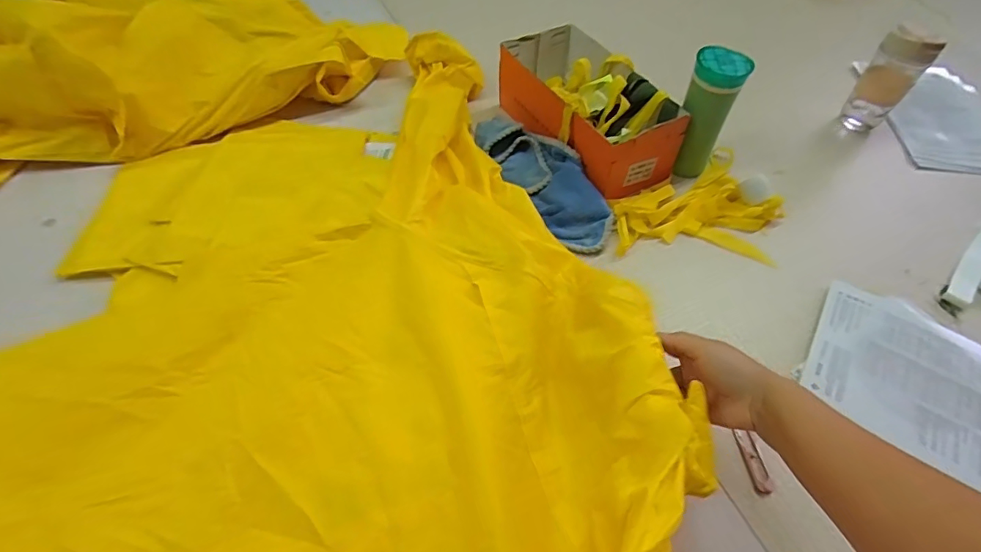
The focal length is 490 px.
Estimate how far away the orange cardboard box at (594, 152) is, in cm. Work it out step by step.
Endpoints: (504, 41), (666, 178)
Real size ≈ 33.8 cm
Size in the image = √((666 - 504)² + (178 - 41)²) = 212 px
Depth = focal length · real size / size in the image = 490 · 33.8 / 212 = 78.1 cm
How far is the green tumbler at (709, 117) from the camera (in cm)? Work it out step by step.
Endpoints: (736, 51), (674, 175)
Real size ≈ 20.8 cm
Size in the image = √((736 - 674)² + (175 - 51)²) = 139 px
Depth = focal length · real size / size in the image = 490 · 20.8 / 139 = 73.3 cm
